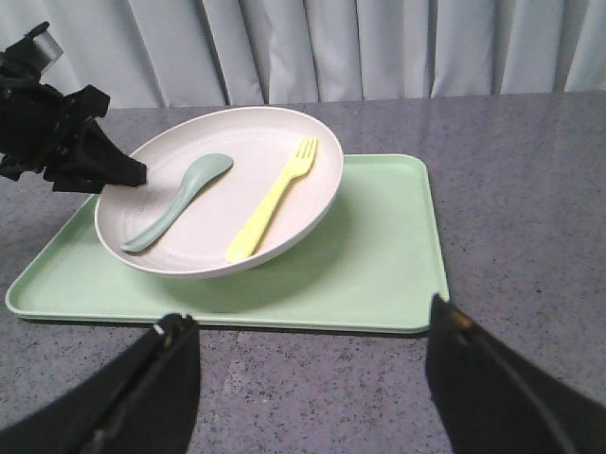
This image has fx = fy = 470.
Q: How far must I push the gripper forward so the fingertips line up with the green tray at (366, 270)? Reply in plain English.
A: 269 mm more.
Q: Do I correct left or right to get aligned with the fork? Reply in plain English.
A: Left!
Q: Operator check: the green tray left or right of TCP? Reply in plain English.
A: Right for the green tray.
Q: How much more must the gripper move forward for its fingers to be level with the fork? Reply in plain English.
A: Approximately 265 mm.
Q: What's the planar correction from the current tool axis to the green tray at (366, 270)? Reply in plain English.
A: Go 54 mm to the right and 117 mm down.
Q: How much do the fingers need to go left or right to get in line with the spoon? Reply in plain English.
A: 101 mm to the left, approximately.
